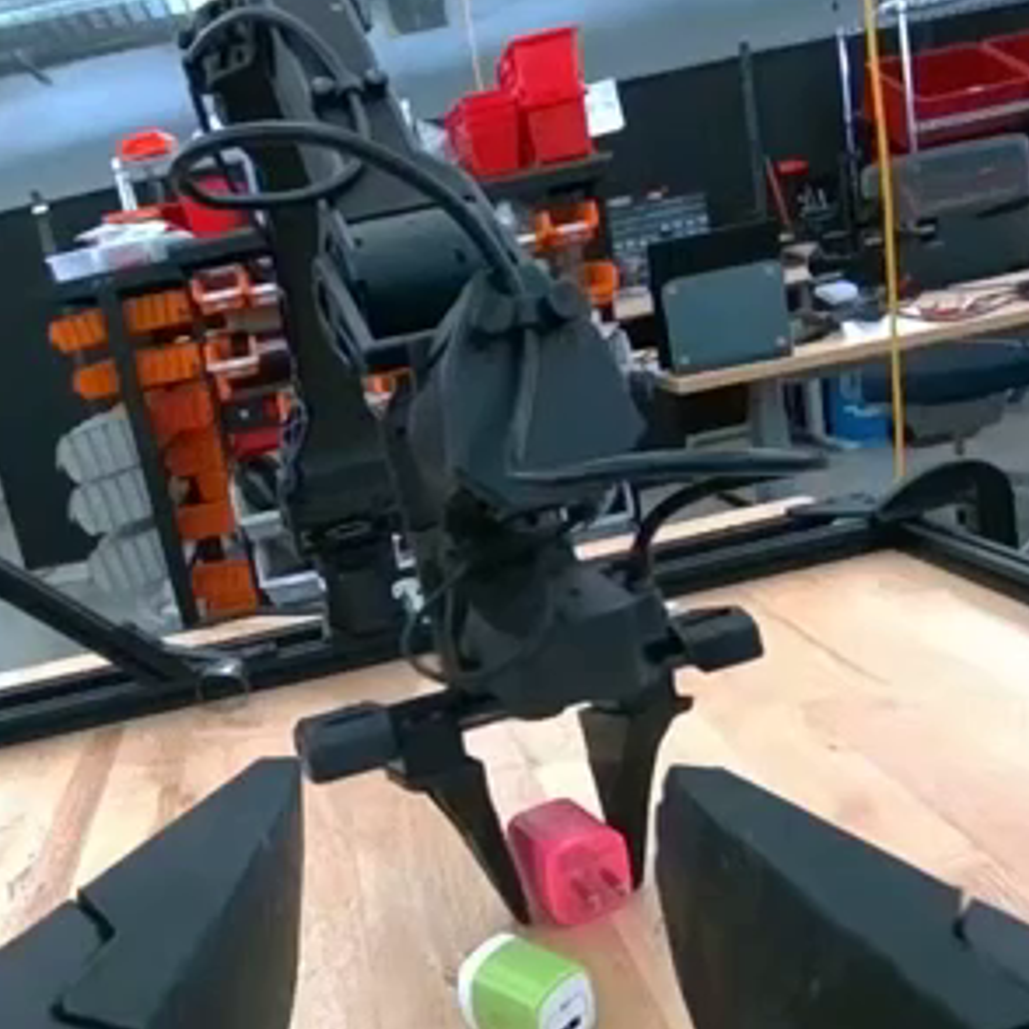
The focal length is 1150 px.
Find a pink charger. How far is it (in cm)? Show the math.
Location: (575, 869)
Opposite edges: (554, 803), (593, 919)
Span in pixels = sqrt((593 - 554)^2 + (919 - 803)^2) = 122 px
True span: about 4.5 cm
Distance = focal length * true span / span in pixels = 1150 * 4.5 / 122 = 42.4 cm
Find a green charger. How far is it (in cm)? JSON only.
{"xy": [519, 988], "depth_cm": 35.8}
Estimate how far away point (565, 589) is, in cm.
38.9
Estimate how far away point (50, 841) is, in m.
0.587
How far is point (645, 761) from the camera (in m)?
0.436
